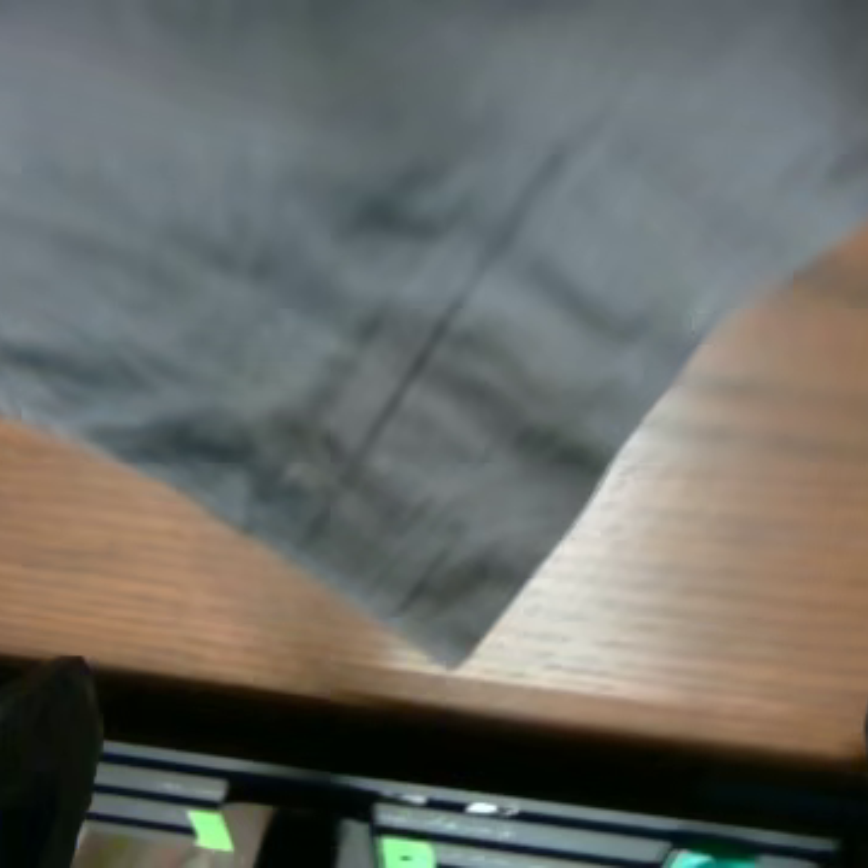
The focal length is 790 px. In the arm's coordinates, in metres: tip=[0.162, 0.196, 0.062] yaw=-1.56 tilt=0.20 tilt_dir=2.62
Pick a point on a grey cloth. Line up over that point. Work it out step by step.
Grey cloth: pixel (326, 244)
Spot straight below the gripper: (520, 384)
Gap right in the image ≈ -0.037 m
Gap up in the image ≈ 0.028 m
Image right, in the arm's axes = (cos(yaw), sin(yaw)) = (cos(-1.56), sin(-1.56)) = (0.011, -1.000)
Image up, in the arm's axes = (-sin(yaw), cos(yaw)) = (1.000, 0.011)
Move = gap right × image right + gap up × image up = -0.037 × (0.011, -1.000) + 0.028 × (1.000, 0.011) = (0.028, 0.037) m
Goal = tip + move = (0.162, 0.196) + (0.028, 0.037) = (0.190, 0.233) m
Length of the move = √(0.028² + 0.037²) = 0.046 m
Lined up already (within 0.02 m)? 0.046 ≥ 0.02, so no
